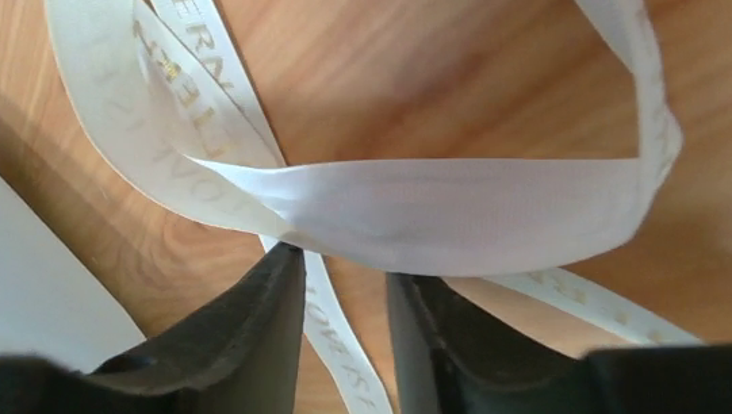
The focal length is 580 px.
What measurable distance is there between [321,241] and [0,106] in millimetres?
181

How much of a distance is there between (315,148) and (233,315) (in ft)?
0.201

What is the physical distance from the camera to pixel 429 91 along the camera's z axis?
115mm

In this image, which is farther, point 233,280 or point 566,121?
point 233,280

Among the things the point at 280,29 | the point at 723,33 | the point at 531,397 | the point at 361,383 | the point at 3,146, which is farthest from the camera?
the point at 3,146

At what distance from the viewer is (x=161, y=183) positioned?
0.149 m

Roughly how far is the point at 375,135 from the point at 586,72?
0.161 ft

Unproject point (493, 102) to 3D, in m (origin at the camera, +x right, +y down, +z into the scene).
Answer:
(0.024, -0.020, 0.108)

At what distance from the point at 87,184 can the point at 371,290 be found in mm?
135

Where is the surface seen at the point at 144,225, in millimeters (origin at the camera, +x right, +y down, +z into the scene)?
(-86, 7, 223)

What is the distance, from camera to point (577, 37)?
9.3 cm

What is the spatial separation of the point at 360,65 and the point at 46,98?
0.145m

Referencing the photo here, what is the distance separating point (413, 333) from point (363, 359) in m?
0.103

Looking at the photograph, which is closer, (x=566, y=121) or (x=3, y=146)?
(x=566, y=121)

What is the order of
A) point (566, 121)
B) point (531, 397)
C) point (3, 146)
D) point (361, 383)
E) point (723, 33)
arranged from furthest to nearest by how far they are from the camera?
1. point (3, 146)
2. point (361, 383)
3. point (566, 121)
4. point (723, 33)
5. point (531, 397)

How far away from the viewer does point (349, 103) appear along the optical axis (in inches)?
5.05

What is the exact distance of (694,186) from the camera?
97mm

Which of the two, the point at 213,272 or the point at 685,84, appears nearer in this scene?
the point at 685,84

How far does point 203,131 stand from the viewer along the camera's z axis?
0.149 metres

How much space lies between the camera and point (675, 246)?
0.105m

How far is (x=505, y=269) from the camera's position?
0.117 metres

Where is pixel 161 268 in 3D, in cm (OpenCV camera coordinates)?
(-8.4, 2.5, 23.7)

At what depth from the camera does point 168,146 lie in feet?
0.480
